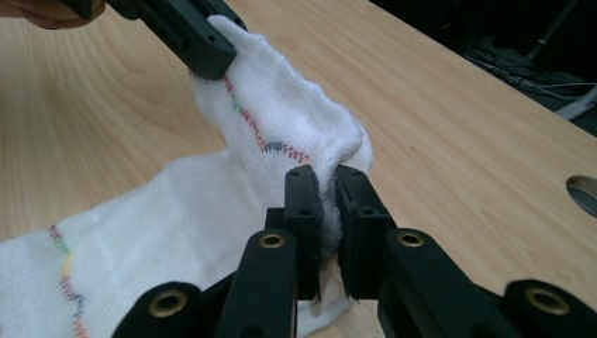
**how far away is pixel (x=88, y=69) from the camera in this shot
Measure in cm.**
28.9 centimeters

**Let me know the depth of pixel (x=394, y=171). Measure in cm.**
24.9 centimeters

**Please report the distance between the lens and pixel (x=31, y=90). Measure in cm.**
26.3 centimeters

